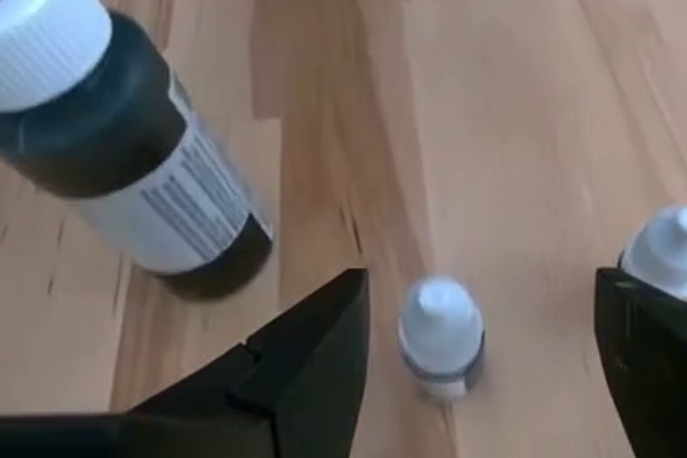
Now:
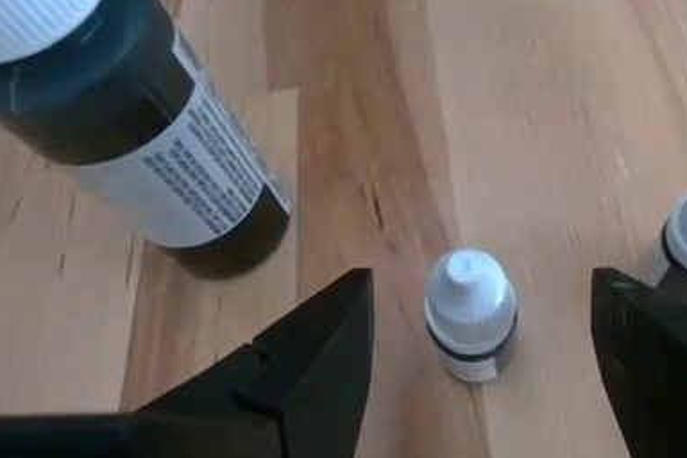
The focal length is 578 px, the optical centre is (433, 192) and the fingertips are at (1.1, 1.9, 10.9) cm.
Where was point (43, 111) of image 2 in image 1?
[49, 152]
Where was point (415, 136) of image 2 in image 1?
[393, 164]
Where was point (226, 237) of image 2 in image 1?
[212, 262]
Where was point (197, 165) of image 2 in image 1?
[188, 197]
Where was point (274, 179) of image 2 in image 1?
[258, 205]
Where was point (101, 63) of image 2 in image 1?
[103, 110]
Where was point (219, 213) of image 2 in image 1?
[206, 240]
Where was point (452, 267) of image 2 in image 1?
[426, 290]
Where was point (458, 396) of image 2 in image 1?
[430, 414]
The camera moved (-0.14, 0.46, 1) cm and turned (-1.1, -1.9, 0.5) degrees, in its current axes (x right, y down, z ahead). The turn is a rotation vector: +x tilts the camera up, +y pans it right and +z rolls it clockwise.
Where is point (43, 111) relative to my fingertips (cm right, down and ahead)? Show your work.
Same point in image 1: (49, 152)
Lens distortion: small
Corrected for the turn = (49, 152) rotated by (1.1, 1.9, -0.5) degrees = (75, 145)
Parallax in y = 145 - 111 = 34 px
Pixels from centre = 145 - 192 = -47 px
Depth = (focal length · move down - pixels from centre · move ahead) / parallax = (578 · 0.46 - (-47) · 1) / 34 = (265.88 - (-47)) / 34 = 312.88 / 34 = 9.2 cm
Right of the camera = (x - centre x) · depth / focal length = (43 - 433) · 9.2 / 578 = -6.2 cm
Down from the camera = (y - centre y) · depth / focal length = (111 - 192) · 9.2 / 578 = -1.3 cm
Offset = (right, down, depth) - fingertips = (-6.2, -1.3, 9.2) - (1.1, 1.9, 10.9) = (-7.3, -3.2, -1.7) cm
Would closing now pinch that exact spot? no
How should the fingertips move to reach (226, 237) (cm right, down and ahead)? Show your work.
Same point in image 1: (212, 262)
Lens distortion: small
Corrected for the turn = (212, 262) rotated by (1.1, 1.9, -0.5) degrees = (235, 252)
Parallax in y = 252 - 237 = 15 px
Pixels from centre = 252 - 192 = 60 px
Depth = (focal length · move down - pixels from centre · move ahead) / parallax = (578 · 0.46 - 60 · 1) / 15 = (265.88 - 60) / 15 = 205.88 / 15 = 13.7 cm
Right of the camera = (x - centre x) · depth / focal length = (226 - 433) · 13.7 / 578 = -4.9 cm
Down from the camera = (y - centre y) · depth / focal length = (237 - 192) · 13.7 / 578 = 1.1 cm
Offset = (right, down, depth) - fingertips = (-4.9, 1.1, 13.7) - (1.1, 1.9, 10.9) = (-6.0, -0.8, 2.8) cm
Would closing now pinch that exact spot? no
